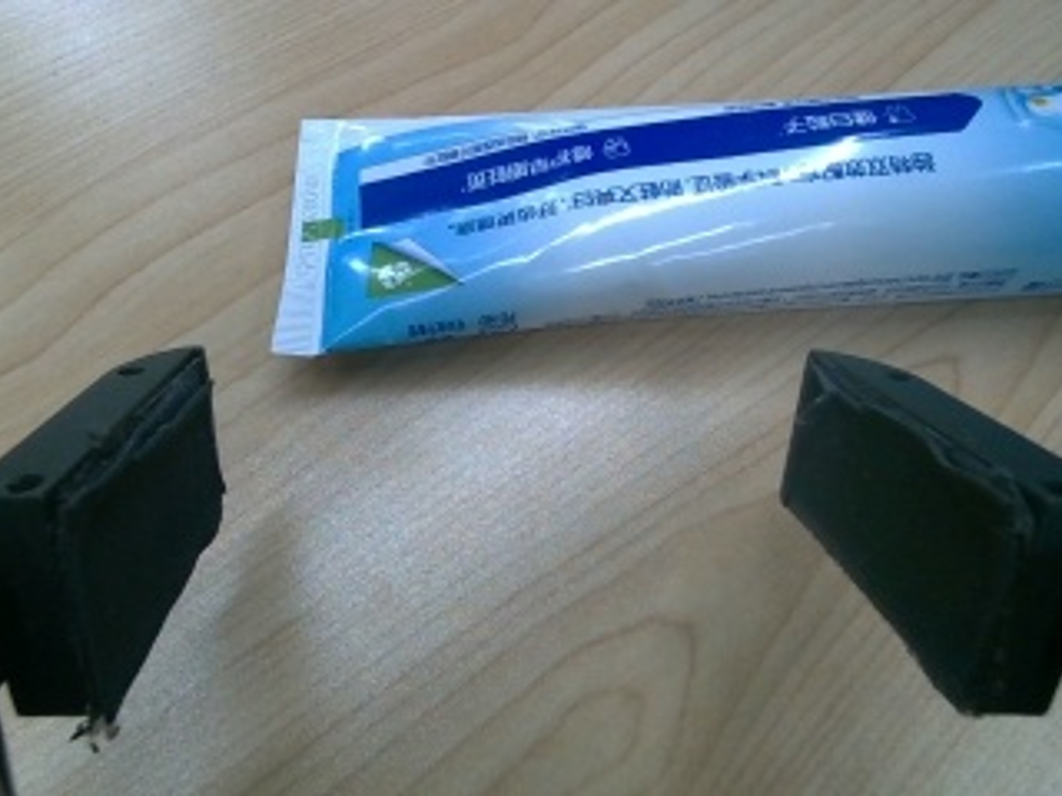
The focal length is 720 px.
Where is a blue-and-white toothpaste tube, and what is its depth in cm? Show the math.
Position in the image: (486, 223)
Opposite edges: (711, 107), (721, 309)
Apparent size = sqrt((721 - 711)^2 + (309 - 107)^2) = 202 px
Real size: about 3.6 cm
Distance from the camera = focal length * real size / apparent size = 720 * 3.6 / 202 = 12.8 cm
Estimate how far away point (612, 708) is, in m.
0.11
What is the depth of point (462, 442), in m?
0.13
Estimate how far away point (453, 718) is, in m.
0.11
